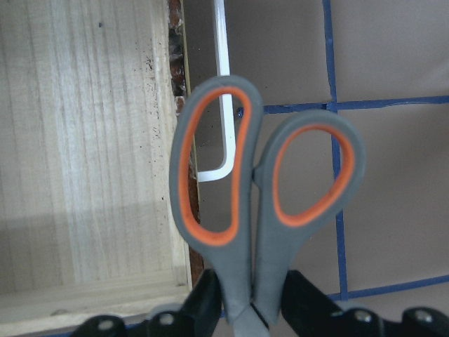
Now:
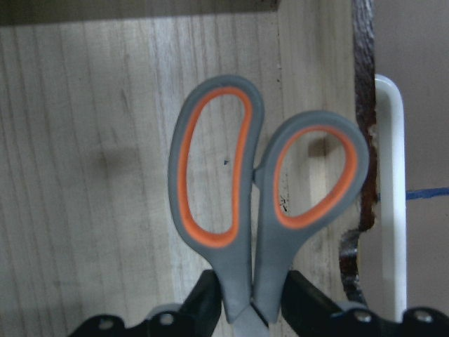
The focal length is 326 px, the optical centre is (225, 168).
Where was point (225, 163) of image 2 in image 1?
[99, 25]
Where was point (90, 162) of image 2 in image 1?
out of view
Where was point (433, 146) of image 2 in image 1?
[302, 68]
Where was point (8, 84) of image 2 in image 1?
out of view
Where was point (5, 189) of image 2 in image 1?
out of view
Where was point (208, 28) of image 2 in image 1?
out of view
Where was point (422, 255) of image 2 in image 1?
[300, 162]
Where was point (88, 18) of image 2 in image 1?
out of view
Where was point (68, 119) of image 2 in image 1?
out of view
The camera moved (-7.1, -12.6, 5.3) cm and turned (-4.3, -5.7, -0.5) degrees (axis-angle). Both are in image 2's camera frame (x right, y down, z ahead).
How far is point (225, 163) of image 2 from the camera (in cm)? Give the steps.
In image 1: (99, 25)
Lens distortion: small
With the camera's turn undone = (99, 25) rotated by (4.3, 5.7, 0.5) degrees = (133, -1)
Shift in y = -1 - 163 = -164 px
Pixels from centre = -1 - 168 = -169 px
Depth = (focal length * move down - pixels from centre * move ahead) / shift = (326 * (-12.6) - (-169) * 5.3) / (-164) = (-4107.6 - (-895.7)) / (-164) = -3211.9 / (-164) = 19.6 cm
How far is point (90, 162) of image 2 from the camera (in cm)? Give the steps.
In image 1: out of view, so can't triangulate
Estimated depth ~ 19.0 cm
